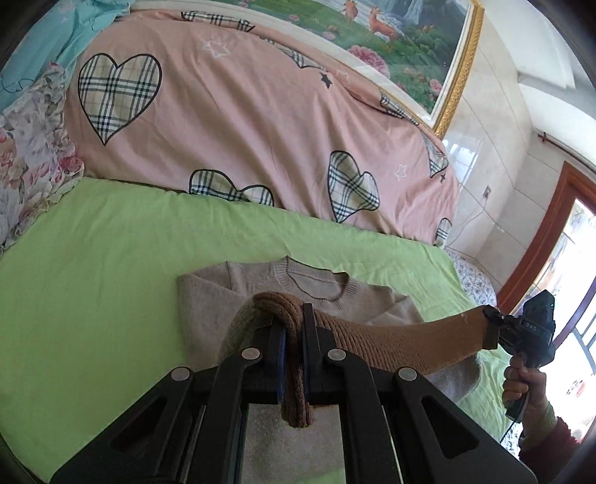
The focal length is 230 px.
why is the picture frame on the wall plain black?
it isn't black, the frame is gold.
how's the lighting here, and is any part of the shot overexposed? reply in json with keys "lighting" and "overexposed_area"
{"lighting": "bright", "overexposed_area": "the doorway on the right"}
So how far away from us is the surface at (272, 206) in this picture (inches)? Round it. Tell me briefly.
21 inches from the camera.
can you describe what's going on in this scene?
a black gripper is holding part of a knitted garment over a bed, where the rest of it is laid out. on the right, a person's hand holds another black device that grips the end of a brown sleeve. there's pink bedding with hearts behind, and a gold-framed picture on the tiled wall.
